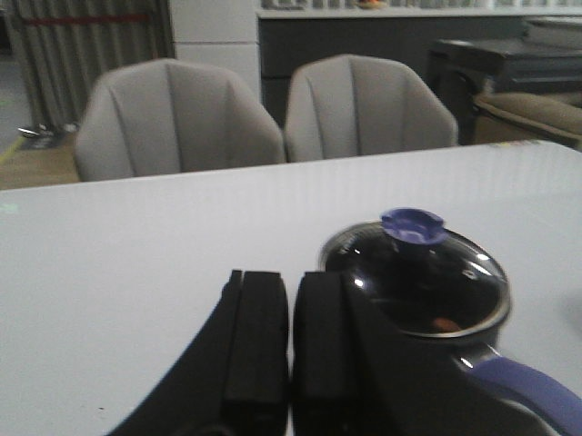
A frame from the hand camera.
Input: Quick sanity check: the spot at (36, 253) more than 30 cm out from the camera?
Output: Yes.
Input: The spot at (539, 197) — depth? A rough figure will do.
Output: 80 cm.
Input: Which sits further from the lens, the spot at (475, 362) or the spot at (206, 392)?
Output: The spot at (475, 362).
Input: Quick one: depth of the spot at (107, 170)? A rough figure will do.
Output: 106 cm.
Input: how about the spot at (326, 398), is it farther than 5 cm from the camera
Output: Yes.
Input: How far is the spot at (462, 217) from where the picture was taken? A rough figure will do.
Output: 72 cm.
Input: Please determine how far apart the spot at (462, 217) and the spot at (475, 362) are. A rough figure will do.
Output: 43 cm.
